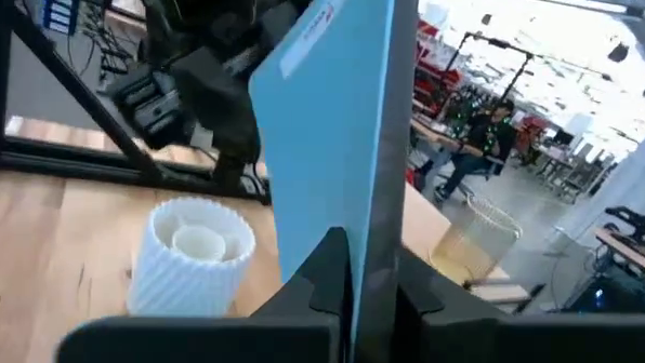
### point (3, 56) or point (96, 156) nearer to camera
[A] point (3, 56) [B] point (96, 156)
A

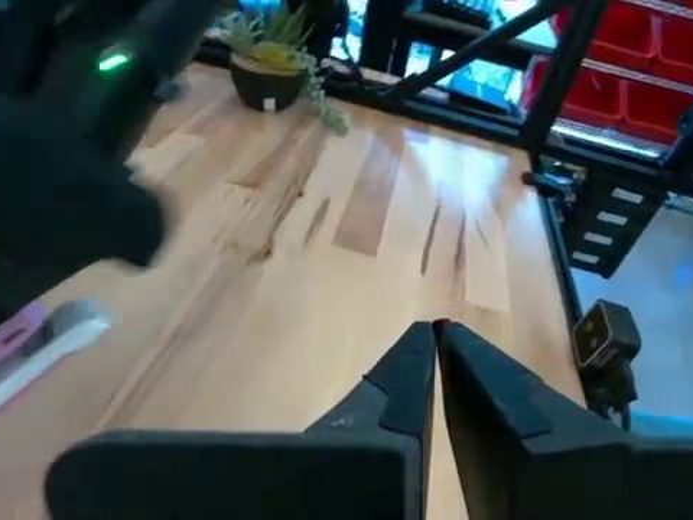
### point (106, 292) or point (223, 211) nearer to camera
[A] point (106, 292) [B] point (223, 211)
A

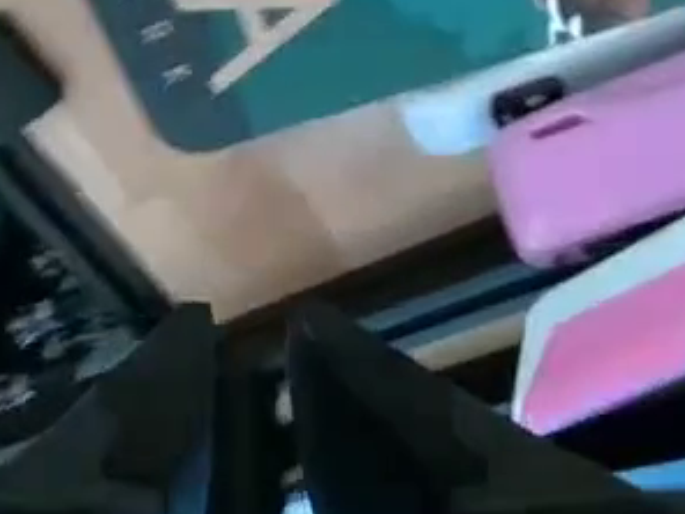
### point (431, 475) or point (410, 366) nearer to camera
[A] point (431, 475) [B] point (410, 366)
A

